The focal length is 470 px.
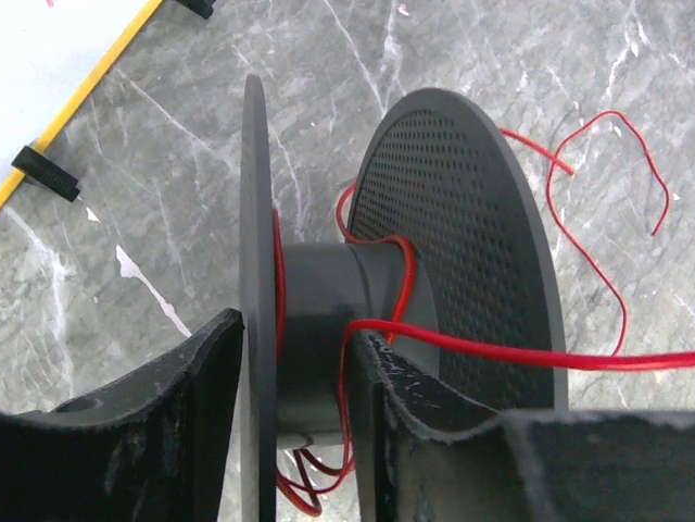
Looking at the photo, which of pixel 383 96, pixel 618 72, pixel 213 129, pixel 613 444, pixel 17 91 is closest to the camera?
pixel 613 444

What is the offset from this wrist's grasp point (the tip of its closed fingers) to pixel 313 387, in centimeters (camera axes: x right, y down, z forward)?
(0.6, 2.3, 0.5)

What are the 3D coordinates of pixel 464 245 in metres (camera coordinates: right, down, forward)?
(0.035, -0.005, 0.144)

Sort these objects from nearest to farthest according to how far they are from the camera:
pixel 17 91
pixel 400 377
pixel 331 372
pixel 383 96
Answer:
pixel 400 377 < pixel 331 372 < pixel 17 91 < pixel 383 96

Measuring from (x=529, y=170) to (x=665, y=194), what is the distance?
115mm

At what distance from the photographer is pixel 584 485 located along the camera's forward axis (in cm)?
3.2

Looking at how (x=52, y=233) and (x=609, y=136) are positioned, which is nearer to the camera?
(x=52, y=233)

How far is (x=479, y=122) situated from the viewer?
13.9 centimetres

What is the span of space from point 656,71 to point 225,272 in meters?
0.376

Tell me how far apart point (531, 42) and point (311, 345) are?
0.327 m

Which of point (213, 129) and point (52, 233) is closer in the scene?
point (52, 233)

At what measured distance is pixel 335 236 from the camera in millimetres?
304

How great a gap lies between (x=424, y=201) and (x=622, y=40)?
1.087 ft

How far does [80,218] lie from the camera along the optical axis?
267 millimetres

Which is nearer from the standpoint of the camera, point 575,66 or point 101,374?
point 101,374

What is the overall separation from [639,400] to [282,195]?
0.285m

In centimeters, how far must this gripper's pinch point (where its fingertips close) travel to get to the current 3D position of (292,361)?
1.5

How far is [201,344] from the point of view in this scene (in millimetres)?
106

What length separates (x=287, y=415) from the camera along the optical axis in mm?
154

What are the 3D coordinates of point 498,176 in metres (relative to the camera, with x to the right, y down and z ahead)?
(0.041, -0.023, 0.131)

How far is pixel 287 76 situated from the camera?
12.38 inches

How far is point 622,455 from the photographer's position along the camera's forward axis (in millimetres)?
34

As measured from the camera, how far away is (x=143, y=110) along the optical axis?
0.940ft

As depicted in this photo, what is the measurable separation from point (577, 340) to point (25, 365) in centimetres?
35.1

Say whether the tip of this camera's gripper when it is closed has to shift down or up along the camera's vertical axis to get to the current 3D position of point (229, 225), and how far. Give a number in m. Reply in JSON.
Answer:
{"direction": "up", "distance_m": 0.040}

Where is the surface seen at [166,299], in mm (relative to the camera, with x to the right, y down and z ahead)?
(-109, 23, 273)

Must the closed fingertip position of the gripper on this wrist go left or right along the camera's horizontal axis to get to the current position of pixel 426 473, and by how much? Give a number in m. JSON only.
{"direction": "right", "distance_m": 0.026}
